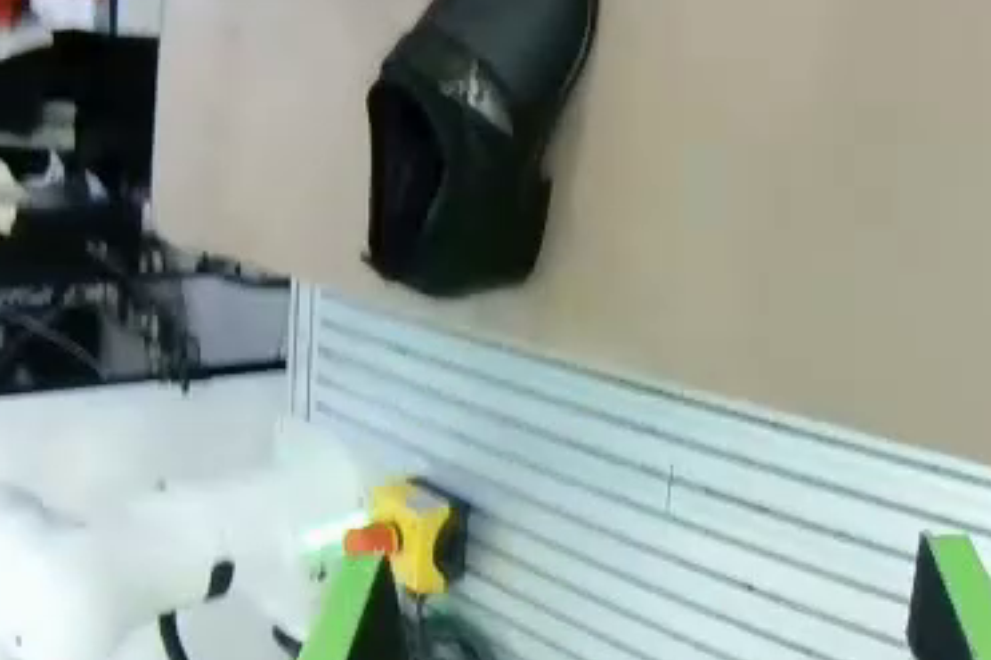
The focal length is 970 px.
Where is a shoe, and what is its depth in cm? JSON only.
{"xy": [471, 92], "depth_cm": 50.5}
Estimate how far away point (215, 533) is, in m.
0.81
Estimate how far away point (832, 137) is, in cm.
45.4
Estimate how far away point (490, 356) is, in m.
0.81
